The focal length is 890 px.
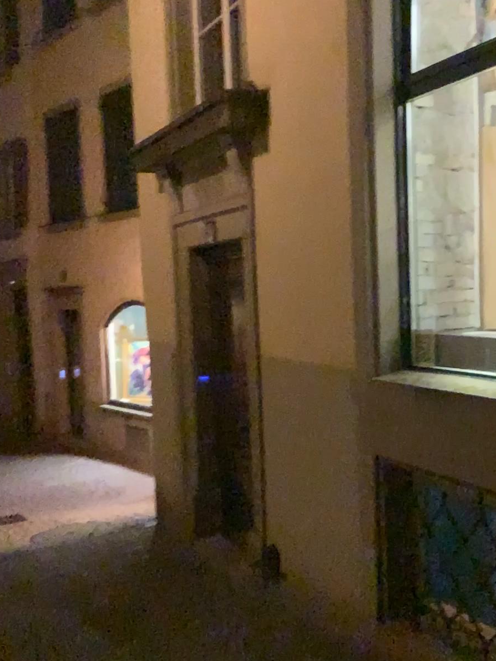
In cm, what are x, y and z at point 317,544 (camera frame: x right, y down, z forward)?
(39, 120, 495)

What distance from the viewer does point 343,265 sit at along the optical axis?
458cm

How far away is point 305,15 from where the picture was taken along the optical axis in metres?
4.59

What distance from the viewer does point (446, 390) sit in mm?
3705

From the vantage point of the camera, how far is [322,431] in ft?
15.8

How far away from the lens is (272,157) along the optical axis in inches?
196

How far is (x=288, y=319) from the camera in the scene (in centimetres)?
499

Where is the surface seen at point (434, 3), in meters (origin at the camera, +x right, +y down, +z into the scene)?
(0.96, -1.68, 4.53)

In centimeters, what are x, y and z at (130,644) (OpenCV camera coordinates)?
(-61, 164, 467)

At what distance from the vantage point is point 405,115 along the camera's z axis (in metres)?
4.34

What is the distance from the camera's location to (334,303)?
4647 mm

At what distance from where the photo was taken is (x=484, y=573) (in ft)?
12.3
